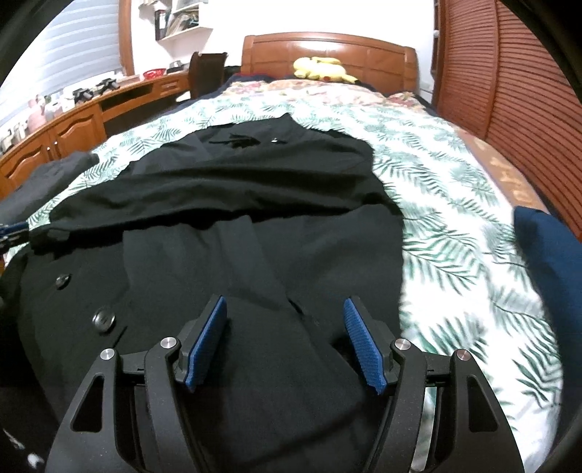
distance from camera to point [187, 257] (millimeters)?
about 175 millimeters
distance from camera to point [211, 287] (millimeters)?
about 156 millimeters
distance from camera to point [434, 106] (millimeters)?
about 1054 millimeters
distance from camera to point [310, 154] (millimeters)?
about 289 millimeters
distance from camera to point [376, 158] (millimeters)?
about 374 millimeters
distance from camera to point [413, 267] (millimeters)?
about 185 millimeters
